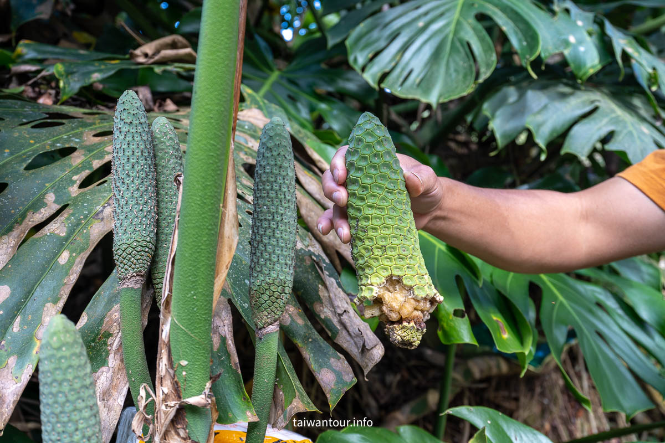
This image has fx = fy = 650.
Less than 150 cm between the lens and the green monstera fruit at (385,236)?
yes
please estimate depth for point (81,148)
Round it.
90 cm
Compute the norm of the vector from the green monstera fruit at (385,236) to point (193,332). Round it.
20 cm
